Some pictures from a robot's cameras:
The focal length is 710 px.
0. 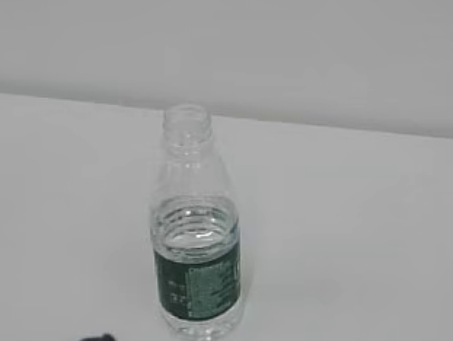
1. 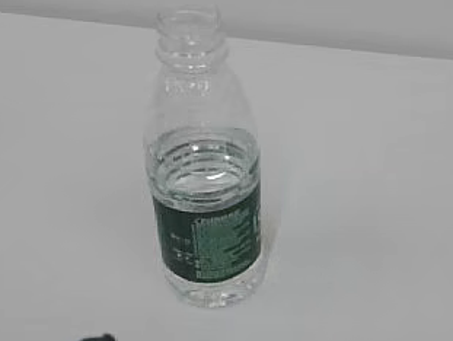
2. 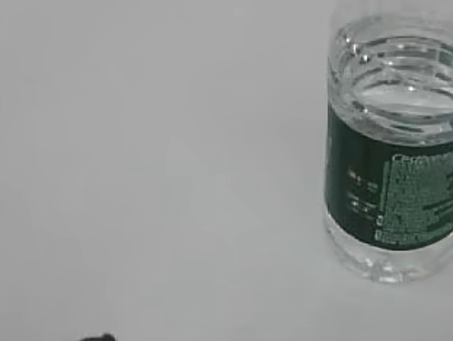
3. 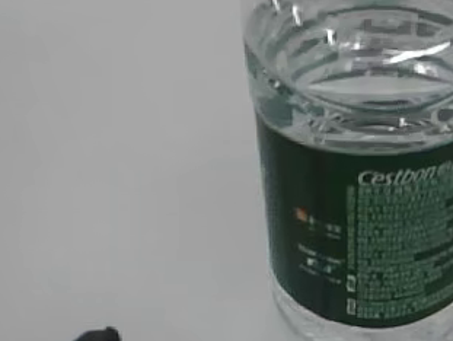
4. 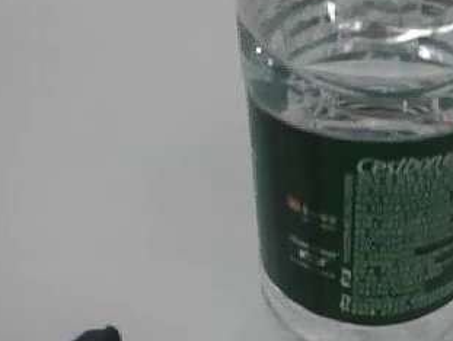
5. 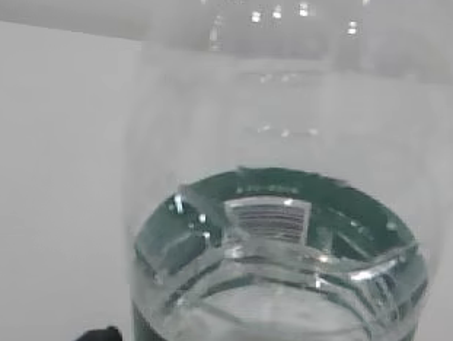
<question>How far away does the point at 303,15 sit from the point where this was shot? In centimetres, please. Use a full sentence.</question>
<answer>The estimated depth of the point at 303,15 from the camera is 38.4 cm.</answer>
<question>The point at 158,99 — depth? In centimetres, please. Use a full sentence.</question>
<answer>In camera coordinates, the point at 158,99 has a depth of 34.4 cm.</answer>
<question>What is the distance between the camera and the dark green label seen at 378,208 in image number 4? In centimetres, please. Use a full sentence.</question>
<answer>Seen from the camera, the dark green label seen at 378,208 in image number 4 lies at a depth of 14.4 cm.</answer>
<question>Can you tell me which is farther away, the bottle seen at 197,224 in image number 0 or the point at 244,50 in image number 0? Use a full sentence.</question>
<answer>Out of the bottle seen at 197,224 in image number 0 and the point at 244,50 in image number 0, the one further from the camera is the point at 244,50 in image number 0.</answer>
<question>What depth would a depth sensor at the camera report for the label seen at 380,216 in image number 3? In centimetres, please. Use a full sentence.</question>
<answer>Relative to the camera, the label seen at 380,216 in image number 3 sits at a depth of 15.5 cm.</answer>
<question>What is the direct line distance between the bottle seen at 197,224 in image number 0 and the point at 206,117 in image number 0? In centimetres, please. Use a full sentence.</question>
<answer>The vector from the bottle seen at 197,224 in image number 0 to the point at 206,117 in image number 0 has a length of 7.2 cm.</answer>
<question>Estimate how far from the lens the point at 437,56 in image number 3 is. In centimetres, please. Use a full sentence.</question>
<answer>The z-distance from the camera to the point at 437,56 in image number 3 is 14.3 cm.</answer>
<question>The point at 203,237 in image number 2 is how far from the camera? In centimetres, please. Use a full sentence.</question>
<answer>The point at 203,237 in image number 2 appears at a camera distance of 31.5 cm.</answer>
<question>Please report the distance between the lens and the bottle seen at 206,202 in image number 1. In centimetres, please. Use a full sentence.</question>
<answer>The photo places the bottle seen at 206,202 in image number 1 at a depth of 36.4 cm.</answer>
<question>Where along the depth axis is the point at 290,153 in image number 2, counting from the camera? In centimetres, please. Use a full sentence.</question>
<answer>The photo places the point at 290,153 in image number 2 at a depth of 34.7 cm.</answer>
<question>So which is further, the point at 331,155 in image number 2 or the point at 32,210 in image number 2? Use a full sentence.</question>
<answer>Given the point at 331,155 in image number 2 and the point at 32,210 in image number 2, the farther one from the lens is the point at 32,210 in image number 2.</answer>
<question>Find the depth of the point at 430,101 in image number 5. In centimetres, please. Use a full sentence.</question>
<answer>Relative to the camera, the point at 430,101 in image number 5 sits at a depth of 35.0 cm.</answer>
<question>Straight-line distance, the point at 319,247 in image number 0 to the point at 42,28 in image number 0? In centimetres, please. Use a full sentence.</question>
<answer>The 3D distance between the point at 319,247 in image number 0 and the point at 42,28 in image number 0 comes to 39.4 cm.</answer>
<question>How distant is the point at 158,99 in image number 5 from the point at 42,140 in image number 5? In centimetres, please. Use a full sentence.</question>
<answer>The Euclidean distance from the point at 42,140 in image number 5 to the point at 158,99 in image number 5 measures 6.0 cm.</answer>
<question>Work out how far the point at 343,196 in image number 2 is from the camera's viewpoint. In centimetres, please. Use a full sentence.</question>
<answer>Along the camera's viewing axis, the point at 343,196 in image number 2 is 26.5 cm out.</answer>
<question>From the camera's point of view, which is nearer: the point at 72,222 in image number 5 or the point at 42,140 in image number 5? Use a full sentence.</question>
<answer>Checking the point at 72,222 in image number 5 against the point at 42,140 in image number 5, the one with less depth is the point at 72,222 in image number 5.</answer>
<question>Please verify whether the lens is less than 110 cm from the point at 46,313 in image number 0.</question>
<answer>yes</answer>
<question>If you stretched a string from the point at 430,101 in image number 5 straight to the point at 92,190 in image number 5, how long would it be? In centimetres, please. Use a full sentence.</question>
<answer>A string stretched from the point at 430,101 in image number 5 to the point at 92,190 in image number 5 would measure 17.1 cm.</answer>
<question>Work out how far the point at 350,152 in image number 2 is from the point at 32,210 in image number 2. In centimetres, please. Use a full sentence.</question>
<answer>The direct distance between the point at 350,152 in image number 2 and the point at 32,210 in image number 2 works out to 15.8 cm.</answer>
